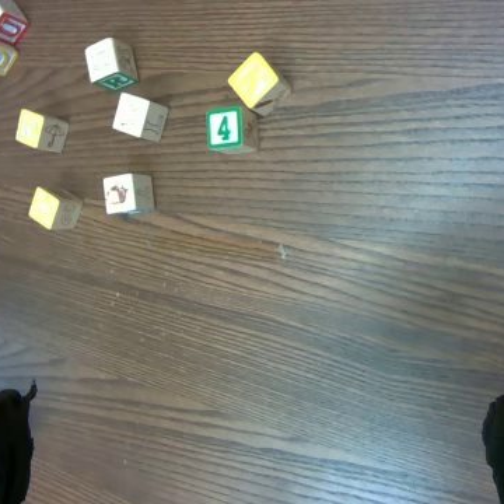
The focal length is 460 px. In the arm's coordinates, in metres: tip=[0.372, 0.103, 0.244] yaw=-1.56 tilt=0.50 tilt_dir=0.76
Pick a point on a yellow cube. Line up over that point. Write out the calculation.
Yellow cube: at (56, 207)
Going straight down, the gripper lands at: (393, 276)
Offset right in the picture ≈ -0.292 m
Offset up in the picture ≈ 0.050 m
Picture right, in the arm's axes = (cos(yaw), sin(yaw)) = (cos(-1.56), sin(-1.56)) = (0.011, -1.000)
Picture up, in the arm's axes = (-sin(yaw), cos(yaw)) = (1.000, 0.011)
Move = offset right × picture right + offset up × picture up = -0.292 × (0.011, -1.000) + 0.050 × (1.000, 0.011) = (0.047, 0.293) m
New position = tip + move = (0.372, 0.103) + (0.047, 0.293) = (0.419, 0.396) m
Distance to move = √(0.047² + 0.293²) = 0.297 m
Already lined up (within 0.02 m)? 0.297 ≥ 0.02, so no
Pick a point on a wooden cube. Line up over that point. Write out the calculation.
Wooden cube: at (41, 135)
Going straight down, the gripper lands at: (393, 276)
Offset right in the picture ≈ -0.311 m
Offset up in the picture ≈ 0.117 m
Picture right, in the arm's axes = (cos(yaw), sin(yaw)) = (cos(-1.56), sin(-1.56)) = (0.011, -1.000)
Picture up, in the arm's axes = (-sin(yaw), cos(yaw)) = (1.000, 0.011)
Move = offset right × picture right + offset up × picture up = -0.311 × (0.011, -1.000) + 0.117 × (1.000, 0.011) = (0.114, 0.312) m
New position = tip + move = (0.372, 0.103) + (0.114, 0.312) = (0.486, 0.415) m
Distance to move = √(0.114² + 0.312²) = 0.332 m
Already lined up (within 0.02 m)? 0.332 ≥ 0.02, so no
